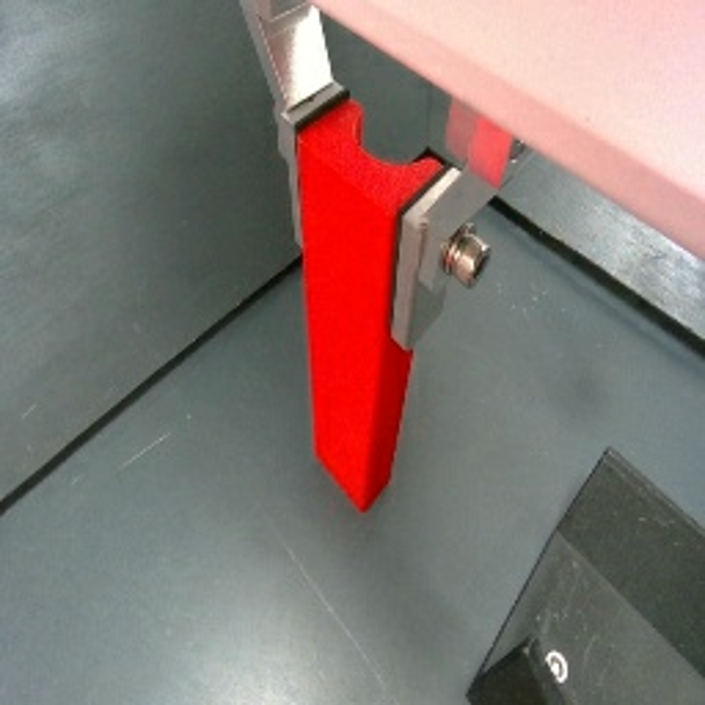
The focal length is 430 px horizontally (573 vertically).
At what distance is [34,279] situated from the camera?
22.7 centimetres

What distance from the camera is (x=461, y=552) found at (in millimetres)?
219

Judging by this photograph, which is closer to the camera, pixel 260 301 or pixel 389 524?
pixel 389 524

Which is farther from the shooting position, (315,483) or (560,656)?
(315,483)

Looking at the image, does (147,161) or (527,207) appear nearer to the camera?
(147,161)

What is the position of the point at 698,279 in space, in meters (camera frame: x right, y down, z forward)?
(0.226, -0.035, 0.272)

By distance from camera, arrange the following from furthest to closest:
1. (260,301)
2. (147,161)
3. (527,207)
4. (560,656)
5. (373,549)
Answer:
(527,207)
(260,301)
(147,161)
(373,549)
(560,656)

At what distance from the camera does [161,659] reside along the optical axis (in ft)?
0.643

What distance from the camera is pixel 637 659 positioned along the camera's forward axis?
19.0 centimetres

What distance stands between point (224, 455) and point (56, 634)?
0.321ft

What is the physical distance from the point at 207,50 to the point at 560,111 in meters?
0.265

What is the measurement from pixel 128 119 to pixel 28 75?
4.7 cm

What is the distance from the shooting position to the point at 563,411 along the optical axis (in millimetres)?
258

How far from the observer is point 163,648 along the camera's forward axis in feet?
0.649

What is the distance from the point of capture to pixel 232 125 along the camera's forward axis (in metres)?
0.280

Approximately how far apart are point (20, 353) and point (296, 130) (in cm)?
19.2

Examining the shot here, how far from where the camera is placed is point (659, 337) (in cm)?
28.5

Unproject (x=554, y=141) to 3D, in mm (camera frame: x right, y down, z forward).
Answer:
(33, -25, 66)

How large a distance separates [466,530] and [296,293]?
0.161 metres

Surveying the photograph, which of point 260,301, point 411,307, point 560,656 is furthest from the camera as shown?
point 260,301

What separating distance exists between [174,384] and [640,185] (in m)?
0.255

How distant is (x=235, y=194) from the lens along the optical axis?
282 millimetres

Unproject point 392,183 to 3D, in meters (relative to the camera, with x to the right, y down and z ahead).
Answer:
(0.013, -0.035, 0.117)
